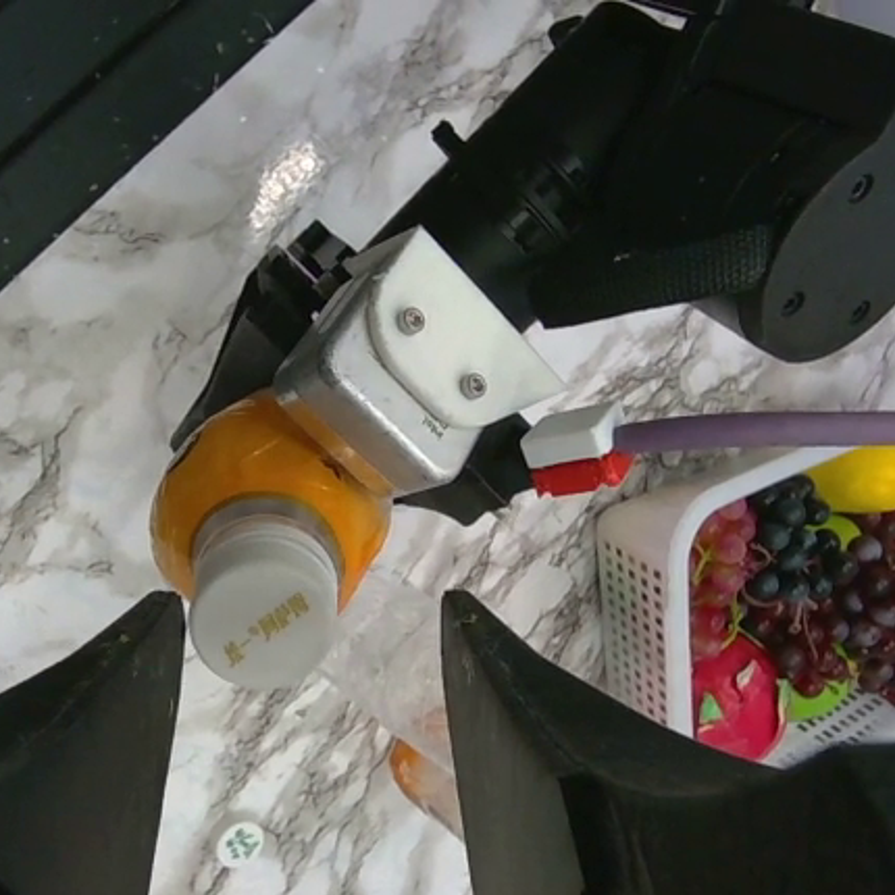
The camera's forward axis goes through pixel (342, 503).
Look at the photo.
[request] Find the displacement vector from the gripper fingertips to the bottle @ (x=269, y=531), in mm, with components along the camera axes, x right, y down, z forward.
[reply] (-9, -14, 19)
